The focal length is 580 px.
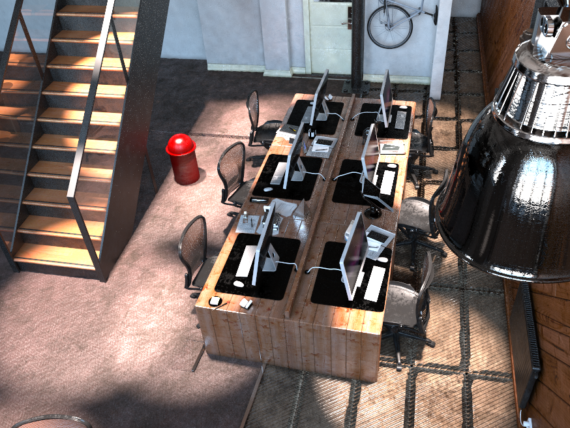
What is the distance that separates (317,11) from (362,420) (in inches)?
272

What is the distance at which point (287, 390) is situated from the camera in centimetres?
555

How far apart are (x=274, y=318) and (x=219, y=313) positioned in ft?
1.76

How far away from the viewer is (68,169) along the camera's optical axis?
7.04m

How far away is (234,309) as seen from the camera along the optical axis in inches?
212

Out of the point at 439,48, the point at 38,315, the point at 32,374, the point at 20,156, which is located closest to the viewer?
the point at 32,374

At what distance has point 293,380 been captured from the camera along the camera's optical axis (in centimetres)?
563

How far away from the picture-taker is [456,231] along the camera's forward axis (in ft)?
4.73

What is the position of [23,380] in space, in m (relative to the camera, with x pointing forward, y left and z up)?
(5.84, 2.60, -1.66)

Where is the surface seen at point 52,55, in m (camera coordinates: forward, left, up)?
(7.30, 2.91, 1.98)

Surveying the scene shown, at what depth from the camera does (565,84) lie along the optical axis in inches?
45.4

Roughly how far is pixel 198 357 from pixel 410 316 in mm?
2155

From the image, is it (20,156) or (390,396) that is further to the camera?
(20,156)

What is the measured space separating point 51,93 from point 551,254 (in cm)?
695

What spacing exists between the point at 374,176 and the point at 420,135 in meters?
1.66

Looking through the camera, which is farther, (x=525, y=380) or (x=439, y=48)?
(x=439, y=48)

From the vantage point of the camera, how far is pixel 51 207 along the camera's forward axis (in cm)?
698

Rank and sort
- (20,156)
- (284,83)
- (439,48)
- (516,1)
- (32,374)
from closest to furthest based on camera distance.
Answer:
(32,374) → (20,156) → (516,1) → (439,48) → (284,83)

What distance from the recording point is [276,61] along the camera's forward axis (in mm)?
10310

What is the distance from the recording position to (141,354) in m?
5.97

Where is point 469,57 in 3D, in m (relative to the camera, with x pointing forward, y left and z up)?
(10.61, -3.42, 2.89)

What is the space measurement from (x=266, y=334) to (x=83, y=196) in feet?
8.18

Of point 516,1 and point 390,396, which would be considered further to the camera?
point 516,1
